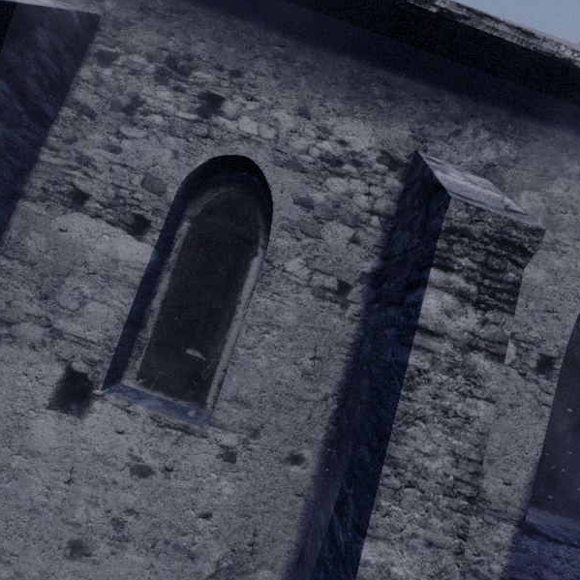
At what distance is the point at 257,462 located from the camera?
9.58 ft

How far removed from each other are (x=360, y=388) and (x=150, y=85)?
12.1 feet

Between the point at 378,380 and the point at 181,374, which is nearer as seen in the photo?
the point at 378,380

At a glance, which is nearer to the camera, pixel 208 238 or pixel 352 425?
pixel 352 425

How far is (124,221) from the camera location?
120 inches

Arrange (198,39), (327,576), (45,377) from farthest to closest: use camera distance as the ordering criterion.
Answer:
(198,39), (45,377), (327,576)

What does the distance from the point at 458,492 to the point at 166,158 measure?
3.69m

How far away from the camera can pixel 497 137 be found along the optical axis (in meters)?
3.44

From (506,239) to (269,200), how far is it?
2.32 metres

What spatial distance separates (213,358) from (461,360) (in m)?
2.37

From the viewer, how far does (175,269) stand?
11.2 feet

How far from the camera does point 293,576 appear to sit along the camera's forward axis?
9.27ft

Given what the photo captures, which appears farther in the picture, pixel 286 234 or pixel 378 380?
pixel 286 234

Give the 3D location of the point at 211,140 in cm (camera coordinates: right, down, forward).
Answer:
(-82, -155, 321)

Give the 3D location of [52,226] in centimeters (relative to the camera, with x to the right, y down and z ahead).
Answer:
(-234, -63, 301)

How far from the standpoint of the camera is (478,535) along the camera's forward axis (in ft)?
9.84

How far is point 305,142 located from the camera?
3.28 meters

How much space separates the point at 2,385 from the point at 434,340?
376 cm

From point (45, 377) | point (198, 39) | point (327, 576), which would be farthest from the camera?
point (198, 39)

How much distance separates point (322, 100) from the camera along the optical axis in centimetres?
334

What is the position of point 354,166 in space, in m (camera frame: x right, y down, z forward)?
(0.68, -1.30, 3.29)

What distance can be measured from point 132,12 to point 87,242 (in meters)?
2.53

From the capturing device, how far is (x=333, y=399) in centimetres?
303
